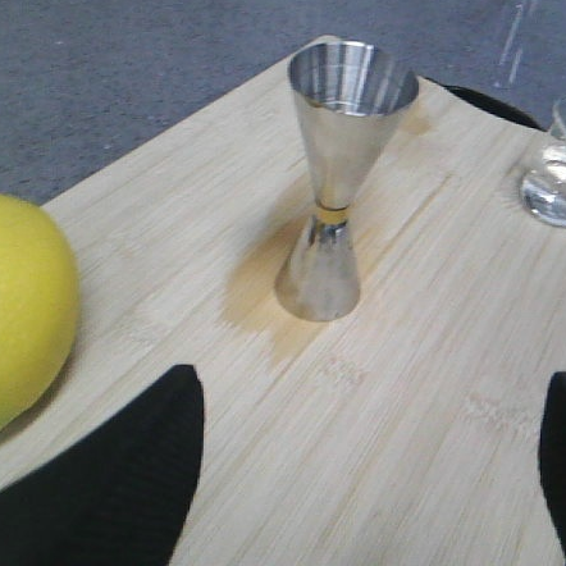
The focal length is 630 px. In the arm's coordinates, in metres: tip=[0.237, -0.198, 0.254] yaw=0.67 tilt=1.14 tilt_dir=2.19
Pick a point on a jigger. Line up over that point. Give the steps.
Jigger: pixel (333, 182)
Where the gripper would land: below the picture
Offset right in the picture ≈ -0.009 m
Offset up in the picture ≈ 0.126 m
Picture right, in the arm's axes = (cos(yaw), sin(yaw)) = (cos(0.67), sin(0.67)) = (0.784, 0.621)
Picture up, in the arm's axes = (-sin(yaw), cos(yaw)) = (-0.621, 0.784)
Move = offset right * picture right + offset up * picture up = -0.009 * (0.784, 0.621) + 0.126 * (-0.621, 0.784) = (-0.085, 0.093) m
New position = tip + move = (0.237, -0.198) + (-0.085, 0.093) = (0.152, -0.105) m
Distance to move = sqrt((-0.085)^2 + 0.093^2) = 0.126 m
Lined up to begin with (within 0.02 m)? 0.126 >= 0.02, so no
